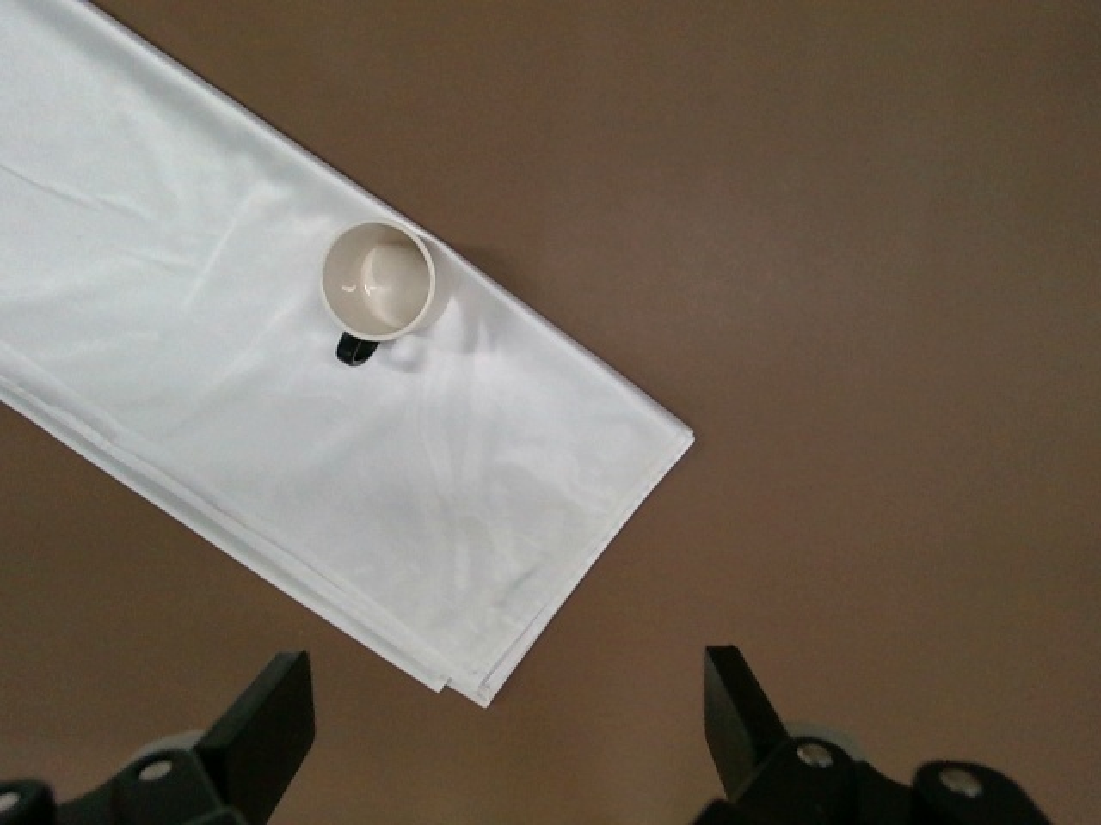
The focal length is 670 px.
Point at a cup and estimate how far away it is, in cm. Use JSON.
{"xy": [381, 287], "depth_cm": 60.5}
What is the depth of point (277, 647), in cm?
65.5
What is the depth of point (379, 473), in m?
0.63
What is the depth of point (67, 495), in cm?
64.1
